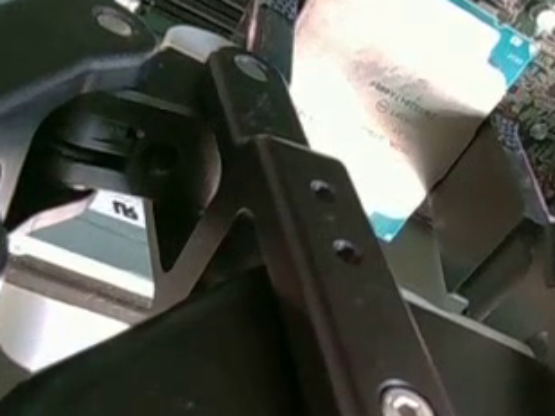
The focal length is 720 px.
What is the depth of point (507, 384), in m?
0.08
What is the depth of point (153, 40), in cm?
9.7
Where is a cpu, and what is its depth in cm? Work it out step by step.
Pixel: (405, 51)
Opposite edges: (301, 18), (463, 145)
Apparent size = √((463 − 301)² + (145 − 18)²) = 206 px
True size ≈ 3.9 cm
Distance = focal length × true size ÷ apparent size = 720 × 3.9 ÷ 206 = 13.6 cm
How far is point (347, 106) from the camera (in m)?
0.13
